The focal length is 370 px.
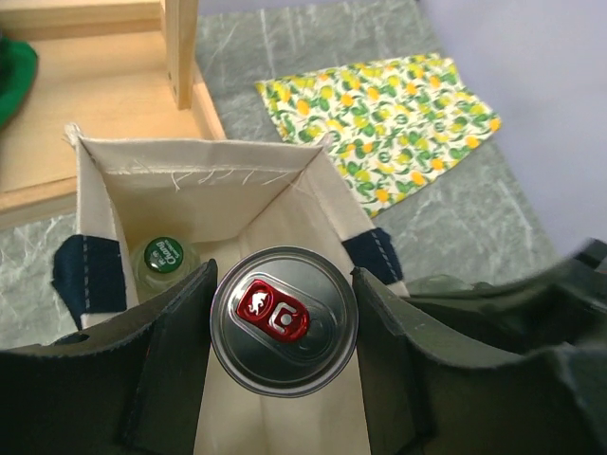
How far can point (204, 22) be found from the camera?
53.7 centimetres

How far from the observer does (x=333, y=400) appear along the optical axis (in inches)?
11.37

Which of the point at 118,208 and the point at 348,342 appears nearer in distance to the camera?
the point at 348,342

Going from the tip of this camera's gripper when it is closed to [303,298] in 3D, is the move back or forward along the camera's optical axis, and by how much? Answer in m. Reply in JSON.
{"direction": "back", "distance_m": 0.021}

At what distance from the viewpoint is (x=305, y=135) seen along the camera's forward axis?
1.731 ft

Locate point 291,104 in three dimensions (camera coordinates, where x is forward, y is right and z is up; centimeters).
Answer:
(52.9, -1.5, 17.9)

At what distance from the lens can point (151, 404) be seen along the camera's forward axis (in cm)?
8.2

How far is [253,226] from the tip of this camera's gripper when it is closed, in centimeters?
24.0

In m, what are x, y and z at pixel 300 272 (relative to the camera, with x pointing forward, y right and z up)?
(0.130, -0.001, -0.015)

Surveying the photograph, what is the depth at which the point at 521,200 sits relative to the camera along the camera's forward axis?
64.6 cm

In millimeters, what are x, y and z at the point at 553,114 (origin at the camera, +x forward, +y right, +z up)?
(603, 412, 190)

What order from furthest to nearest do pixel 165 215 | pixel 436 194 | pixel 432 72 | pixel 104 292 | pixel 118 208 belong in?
pixel 432 72 > pixel 436 194 > pixel 165 215 > pixel 118 208 > pixel 104 292

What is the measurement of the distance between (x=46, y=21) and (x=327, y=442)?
0.53 metres

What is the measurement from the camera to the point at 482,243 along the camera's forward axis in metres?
0.59

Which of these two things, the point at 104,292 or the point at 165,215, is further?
the point at 165,215

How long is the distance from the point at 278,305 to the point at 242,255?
323 millimetres

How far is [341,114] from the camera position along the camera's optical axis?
559mm

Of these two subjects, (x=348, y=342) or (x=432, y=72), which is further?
(x=432, y=72)

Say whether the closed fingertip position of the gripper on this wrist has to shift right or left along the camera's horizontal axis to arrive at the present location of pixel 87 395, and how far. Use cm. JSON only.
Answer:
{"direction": "left", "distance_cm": 2.8}

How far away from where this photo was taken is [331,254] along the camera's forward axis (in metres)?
0.26

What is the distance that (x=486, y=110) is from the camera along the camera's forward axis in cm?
62.5

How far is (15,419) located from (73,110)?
18.86 inches

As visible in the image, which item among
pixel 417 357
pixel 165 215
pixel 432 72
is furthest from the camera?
pixel 432 72

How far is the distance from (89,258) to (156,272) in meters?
0.09

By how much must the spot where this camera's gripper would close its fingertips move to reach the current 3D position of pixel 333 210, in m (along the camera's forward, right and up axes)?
(0.094, 0.026, 0.030)

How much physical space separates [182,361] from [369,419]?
0.06 metres

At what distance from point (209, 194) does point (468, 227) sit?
456 millimetres
